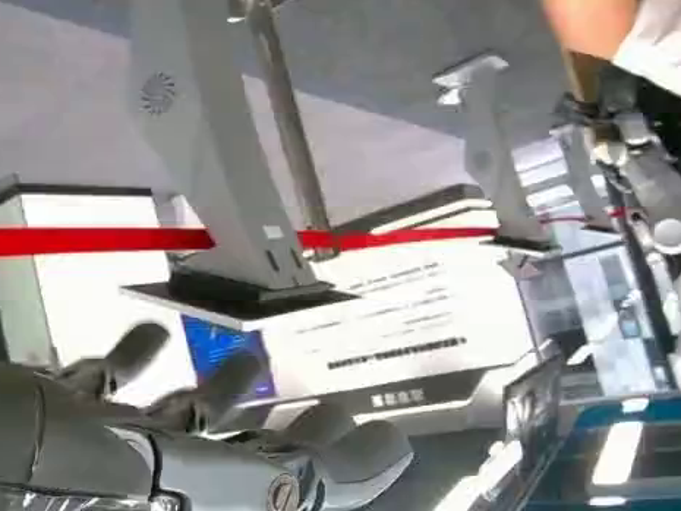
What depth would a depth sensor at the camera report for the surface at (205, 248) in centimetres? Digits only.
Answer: 130
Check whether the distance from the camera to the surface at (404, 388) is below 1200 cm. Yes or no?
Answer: Yes.
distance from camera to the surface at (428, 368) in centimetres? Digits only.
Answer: 771
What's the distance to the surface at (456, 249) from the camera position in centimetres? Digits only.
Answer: 754
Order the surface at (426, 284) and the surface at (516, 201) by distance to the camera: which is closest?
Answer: surface at (516, 201)
